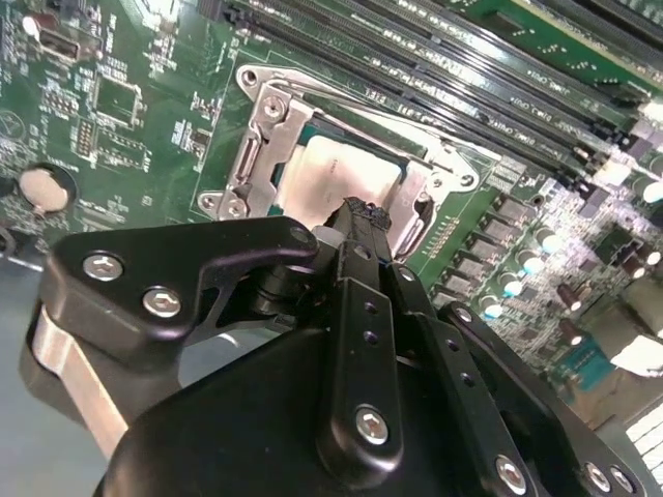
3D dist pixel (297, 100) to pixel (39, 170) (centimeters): 11
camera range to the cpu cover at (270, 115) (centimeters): 15
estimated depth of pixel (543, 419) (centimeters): 9
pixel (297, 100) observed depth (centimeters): 15
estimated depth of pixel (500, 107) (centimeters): 15
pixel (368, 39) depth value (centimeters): 14
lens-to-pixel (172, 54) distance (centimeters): 15
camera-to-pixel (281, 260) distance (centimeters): 10
